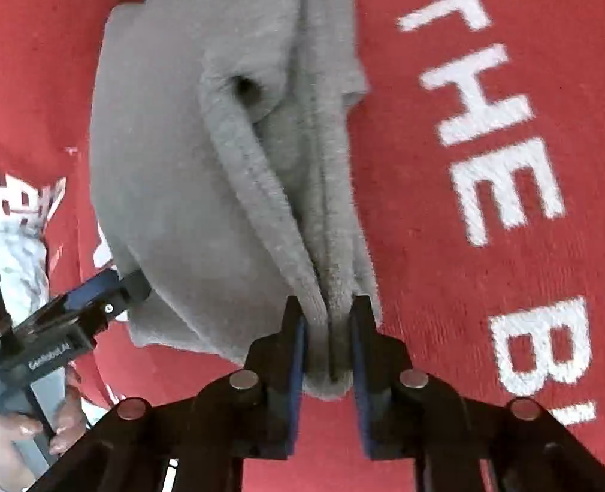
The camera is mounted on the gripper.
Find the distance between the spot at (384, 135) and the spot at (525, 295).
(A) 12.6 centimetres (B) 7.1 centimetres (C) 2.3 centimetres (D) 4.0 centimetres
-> (B) 7.1 centimetres
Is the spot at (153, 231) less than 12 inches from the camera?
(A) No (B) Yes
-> (B) Yes
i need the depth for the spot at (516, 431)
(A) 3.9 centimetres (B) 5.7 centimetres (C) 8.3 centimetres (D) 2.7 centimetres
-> (B) 5.7 centimetres
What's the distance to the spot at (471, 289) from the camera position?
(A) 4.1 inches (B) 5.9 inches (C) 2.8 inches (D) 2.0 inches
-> (A) 4.1 inches
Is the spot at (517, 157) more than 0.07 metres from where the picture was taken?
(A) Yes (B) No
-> (A) Yes
